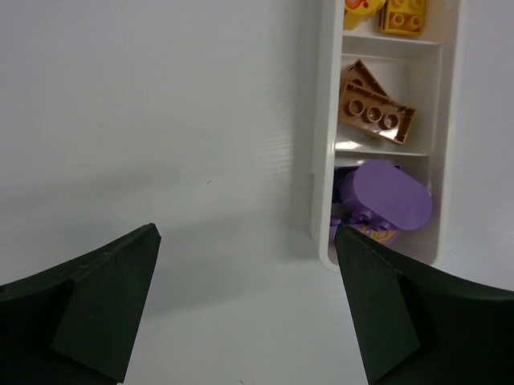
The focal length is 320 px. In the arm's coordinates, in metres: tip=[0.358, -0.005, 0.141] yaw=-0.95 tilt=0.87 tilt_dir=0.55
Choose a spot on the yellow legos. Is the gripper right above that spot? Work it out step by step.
Yellow legos: at (404, 12)
Going straight down, the gripper lands at: (241, 212)
Offset right in the picture ≈ 0.139 m
Offset up in the picture ≈ 0.169 m
Picture right, in the arm's axes = (cos(yaw), sin(yaw)) = (cos(-0.95), sin(-0.95)) = (0.582, -0.813)
Picture up, in the arm's axes = (-sin(yaw), cos(yaw)) = (0.813, 0.582)
Move = offset right * picture right + offset up * picture up = 0.139 * (0.582, -0.813) + 0.169 * (0.813, 0.582) = (0.218, -0.015) m
Target = tip + move = (0.358, -0.005) + (0.218, -0.015) = (0.576, -0.020) m
Length of the move = sqrt(0.218^2 + (-0.015)^2) = 0.219 m
Lined up (within 0.02 m)? 0.219 >= 0.02, so no
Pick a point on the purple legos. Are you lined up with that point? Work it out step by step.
Purple legos: at (384, 195)
Going straight down, the gripper lands at: (241, 212)
Offset right in the picture ≈ 0.102 m
Offset up in the picture ≈ 0.016 m
Picture right, in the arm's axes = (cos(yaw), sin(yaw)) = (cos(-0.95), sin(-0.95)) = (0.582, -0.813)
Picture up, in the arm's axes = (-sin(yaw), cos(yaw)) = (0.813, 0.582)
Move = offset right * picture right + offset up * picture up = 0.102 * (0.582, -0.813) + 0.016 * (0.813, 0.582) = (0.072, -0.074) m
Target = tip + move = (0.358, -0.005) + (0.072, -0.074) = (0.430, -0.079) m
Length of the move = sqrt(0.072^2 + (-0.074)^2) = 0.103 m
Lined up (within 0.02 m)? 0.103 >= 0.02, so no
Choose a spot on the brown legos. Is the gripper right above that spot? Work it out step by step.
Brown legos: at (371, 108)
Going straight down, the gripper lands at: (241, 212)
Offset right in the picture ≈ 0.109 m
Offset up in the picture ≈ 0.087 m
Picture right, in the arm's axes = (cos(yaw), sin(yaw)) = (cos(-0.95), sin(-0.95)) = (0.582, -0.813)
Picture up, in the arm's axes = (-sin(yaw), cos(yaw)) = (0.813, 0.582)
Move = offset right * picture right + offset up * picture up = 0.109 * (0.582, -0.813) + 0.087 * (0.813, 0.582) = (0.134, -0.038) m
Target = tip + move = (0.358, -0.005) + (0.134, -0.038) = (0.492, -0.043) m
Length of the move = sqrt(0.134^2 + (-0.038)^2) = 0.139 m
Lined up (within 0.02 m)? 0.139 >= 0.02, so no
